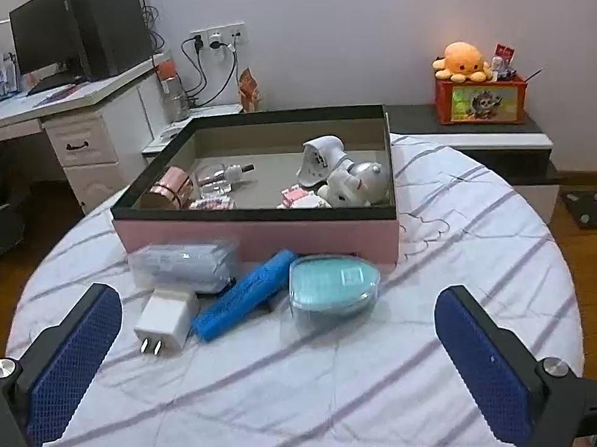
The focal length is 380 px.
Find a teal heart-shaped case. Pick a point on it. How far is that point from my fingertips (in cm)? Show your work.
Where the fingertips would meet: at (279, 286), depth ≈ 12.9 cm
Teal heart-shaped case: at (332, 289), depth ≈ 26.8 cm
Ahead = object depth − fingertip depth = 26.8 − 12.9 = 13.9 cm
Right of the fingertips ≈ 4.1 cm
Down from the fingertips ≈ 4.2 cm
Total distance = √(ahead² + right² + down²) = √(13.9² + 4.1² + 4.2²) = 15.1 cm
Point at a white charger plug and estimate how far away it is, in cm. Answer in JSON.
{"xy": [166, 321], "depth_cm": 27.4}
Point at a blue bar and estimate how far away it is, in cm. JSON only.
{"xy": [243, 301], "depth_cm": 28.6}
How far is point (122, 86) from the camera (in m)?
1.241
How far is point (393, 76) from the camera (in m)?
1.390
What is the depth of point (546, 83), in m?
1.222
